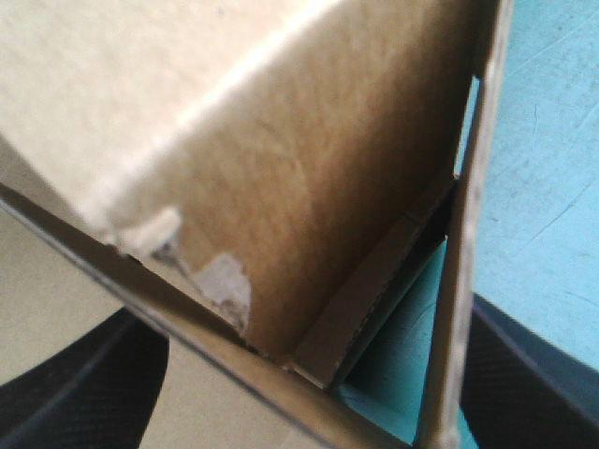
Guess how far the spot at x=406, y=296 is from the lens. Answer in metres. 0.243
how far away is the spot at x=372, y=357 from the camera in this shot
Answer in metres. 0.239
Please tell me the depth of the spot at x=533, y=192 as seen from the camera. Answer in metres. 0.246
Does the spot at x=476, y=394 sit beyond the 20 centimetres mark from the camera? no
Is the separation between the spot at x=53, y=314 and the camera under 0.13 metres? no
